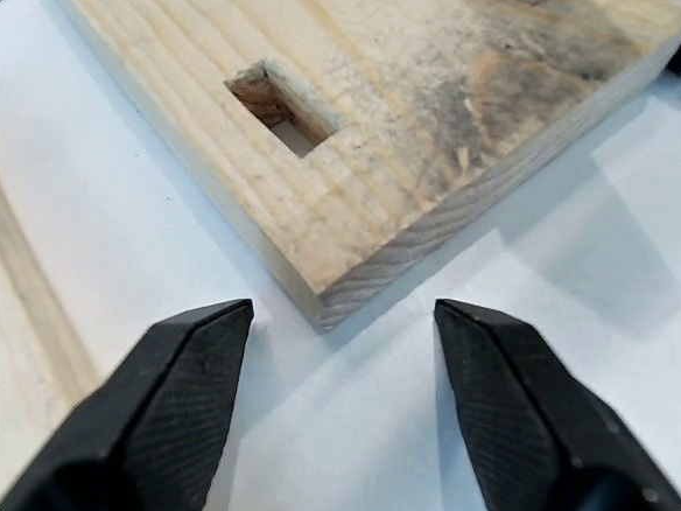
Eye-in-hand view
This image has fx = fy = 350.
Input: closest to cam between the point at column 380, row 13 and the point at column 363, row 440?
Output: The closer one is the point at column 363, row 440.
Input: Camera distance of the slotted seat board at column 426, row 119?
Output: 0.100 metres.
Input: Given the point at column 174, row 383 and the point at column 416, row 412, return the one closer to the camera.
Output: Closer: the point at column 174, row 383
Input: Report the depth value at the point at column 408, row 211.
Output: Estimated at 0.088 metres.
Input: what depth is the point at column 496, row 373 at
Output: Its depth is about 0.065 metres.
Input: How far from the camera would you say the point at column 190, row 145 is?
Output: Somewhere near 0.105 metres.
